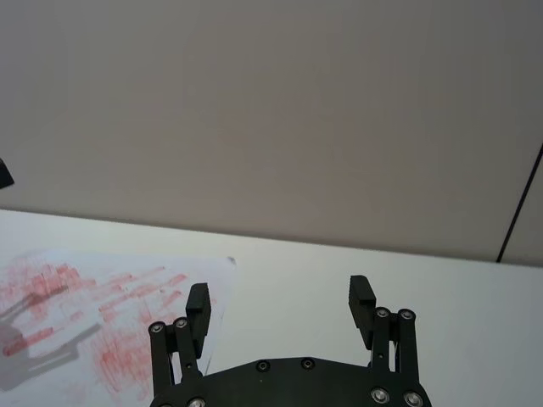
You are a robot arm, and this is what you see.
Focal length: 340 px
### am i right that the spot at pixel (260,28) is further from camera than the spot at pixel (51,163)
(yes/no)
no

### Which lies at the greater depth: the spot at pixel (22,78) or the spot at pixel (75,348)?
spot at pixel (22,78)

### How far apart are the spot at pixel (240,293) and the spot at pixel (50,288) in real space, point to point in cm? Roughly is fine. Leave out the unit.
22

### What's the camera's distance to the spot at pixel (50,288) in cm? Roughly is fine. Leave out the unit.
38

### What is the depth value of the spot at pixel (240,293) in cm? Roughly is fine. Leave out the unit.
37

